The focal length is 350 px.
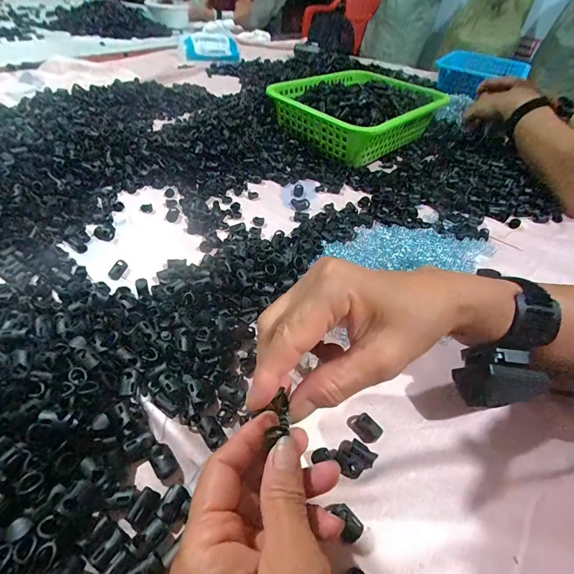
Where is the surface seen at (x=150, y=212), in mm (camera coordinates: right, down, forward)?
(-173, -94, 436)

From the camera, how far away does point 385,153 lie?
576 millimetres

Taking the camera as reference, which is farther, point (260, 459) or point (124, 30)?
point (124, 30)

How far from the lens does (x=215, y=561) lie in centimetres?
14.5

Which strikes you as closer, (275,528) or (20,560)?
(275,528)

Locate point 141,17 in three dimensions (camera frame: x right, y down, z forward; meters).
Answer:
(-0.454, -0.842, 1.078)

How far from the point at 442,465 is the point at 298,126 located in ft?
1.648

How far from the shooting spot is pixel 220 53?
35.43 inches

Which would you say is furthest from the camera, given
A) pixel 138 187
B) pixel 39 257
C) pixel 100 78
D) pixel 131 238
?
pixel 100 78

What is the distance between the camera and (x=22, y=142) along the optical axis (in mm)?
429

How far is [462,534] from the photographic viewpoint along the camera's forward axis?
8.66 inches

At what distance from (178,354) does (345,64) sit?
0.845m

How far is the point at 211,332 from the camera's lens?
29.6cm

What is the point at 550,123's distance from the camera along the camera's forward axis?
0.529 m

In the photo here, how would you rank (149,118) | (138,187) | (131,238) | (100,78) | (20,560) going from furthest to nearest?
(100,78) > (149,118) > (138,187) > (131,238) > (20,560)

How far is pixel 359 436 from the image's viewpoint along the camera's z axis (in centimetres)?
26.0

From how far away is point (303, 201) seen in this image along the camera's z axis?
47.4 cm

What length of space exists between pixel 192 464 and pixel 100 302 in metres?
0.158

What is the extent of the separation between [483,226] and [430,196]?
84mm

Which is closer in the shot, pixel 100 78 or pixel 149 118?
pixel 149 118

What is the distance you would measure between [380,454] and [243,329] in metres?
0.149

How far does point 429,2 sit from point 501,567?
1.911 m

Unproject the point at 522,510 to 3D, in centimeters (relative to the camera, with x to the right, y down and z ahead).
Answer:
(16.0, 15.2, 23.4)
